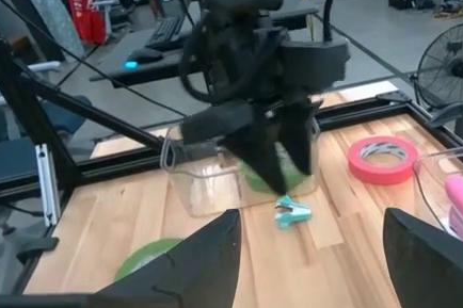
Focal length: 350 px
finger-to-light blue staple remover at pixel [293, 211] gap: 42.9 cm.
